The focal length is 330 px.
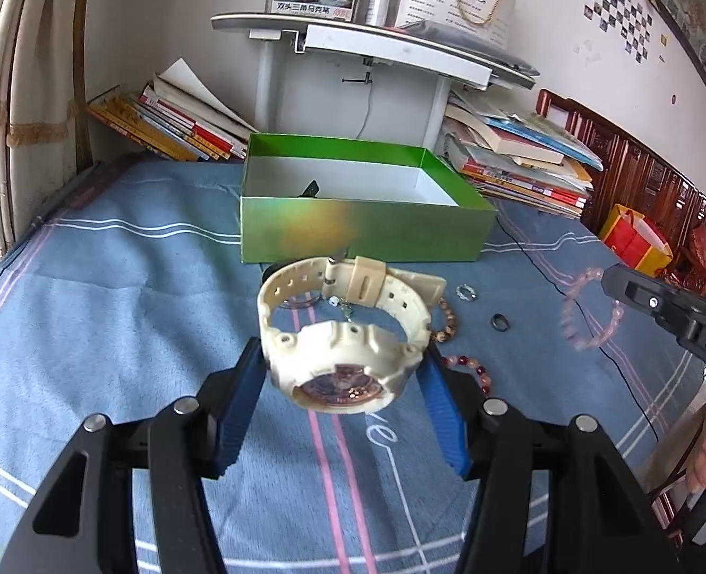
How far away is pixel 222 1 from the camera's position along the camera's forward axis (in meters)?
0.392

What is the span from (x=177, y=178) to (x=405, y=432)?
43.7 centimetres

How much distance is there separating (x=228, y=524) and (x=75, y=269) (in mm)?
283

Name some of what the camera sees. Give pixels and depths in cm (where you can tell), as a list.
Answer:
- brown bead bracelet (450, 323)
- red bead bracelet (472, 371)
- cream watch (345, 342): 9.1 cm
- green box (366, 236): 31.7 cm

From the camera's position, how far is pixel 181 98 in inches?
14.35

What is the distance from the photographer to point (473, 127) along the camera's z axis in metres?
0.498

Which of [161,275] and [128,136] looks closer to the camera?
[161,275]

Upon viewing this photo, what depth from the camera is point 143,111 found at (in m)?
0.381

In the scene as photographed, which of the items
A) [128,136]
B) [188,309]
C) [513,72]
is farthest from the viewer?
[128,136]

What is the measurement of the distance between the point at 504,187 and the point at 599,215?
0.717 m

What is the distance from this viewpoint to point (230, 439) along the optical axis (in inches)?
2.86

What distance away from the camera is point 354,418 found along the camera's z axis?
20.8 centimetres

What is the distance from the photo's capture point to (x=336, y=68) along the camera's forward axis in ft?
1.775

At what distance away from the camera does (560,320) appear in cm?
32.3

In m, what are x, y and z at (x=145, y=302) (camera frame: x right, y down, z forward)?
(-0.178, 0.016, 0.240)

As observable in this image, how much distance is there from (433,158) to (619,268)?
1.175ft

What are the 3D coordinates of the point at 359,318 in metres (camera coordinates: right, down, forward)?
(0.006, 0.027, 0.282)

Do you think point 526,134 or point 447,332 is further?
point 526,134
